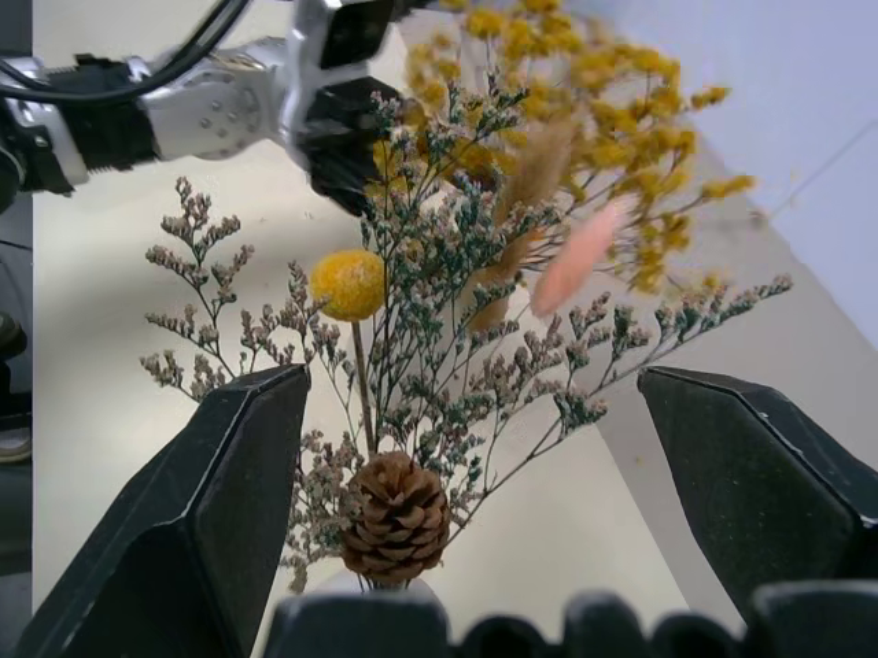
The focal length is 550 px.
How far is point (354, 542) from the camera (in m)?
0.156
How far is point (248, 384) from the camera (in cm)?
8.4
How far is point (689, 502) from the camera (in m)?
0.091
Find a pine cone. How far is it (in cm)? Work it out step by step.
Position in the image: (398, 538)
Edge pixels: (358, 513), (449, 527)
Apparent size = √((449 - 358)² + (527 - 513)²) = 92 px
Physical size ≈ 2.7 cm
Depth = focal length · physical size / apparent size = 550 · 2.7 / 92 = 16.1 cm
